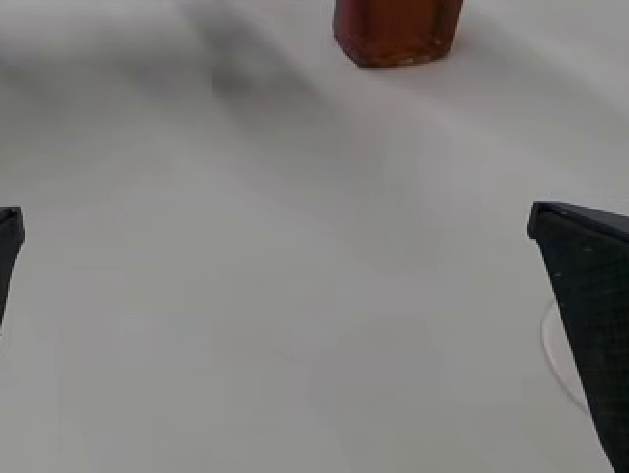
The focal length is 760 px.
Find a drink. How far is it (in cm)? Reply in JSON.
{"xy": [398, 18], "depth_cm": 36.9}
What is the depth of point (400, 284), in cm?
28.0
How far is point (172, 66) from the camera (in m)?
0.392
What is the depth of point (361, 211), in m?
0.310
